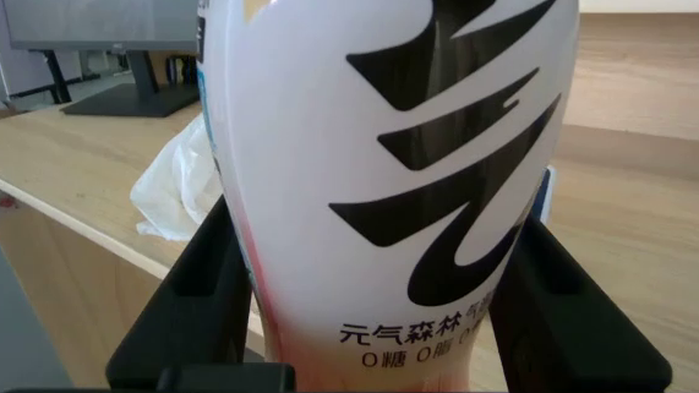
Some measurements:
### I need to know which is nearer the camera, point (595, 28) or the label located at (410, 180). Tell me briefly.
The label located at (410, 180).

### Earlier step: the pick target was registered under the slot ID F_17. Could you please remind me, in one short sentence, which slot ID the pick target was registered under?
The pick target was registered under slot ID F_17.

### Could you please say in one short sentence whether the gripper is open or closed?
The gripper is partly open, with its fingers spread on either side of the item between them.

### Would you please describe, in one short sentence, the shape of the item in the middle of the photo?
It is rounded and roughly cylindrical, narrowing towards the bottom.

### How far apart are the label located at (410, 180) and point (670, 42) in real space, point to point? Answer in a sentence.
I'd say 58.3 centimetres.

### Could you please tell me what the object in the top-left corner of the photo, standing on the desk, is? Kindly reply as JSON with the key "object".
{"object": "monitor"}

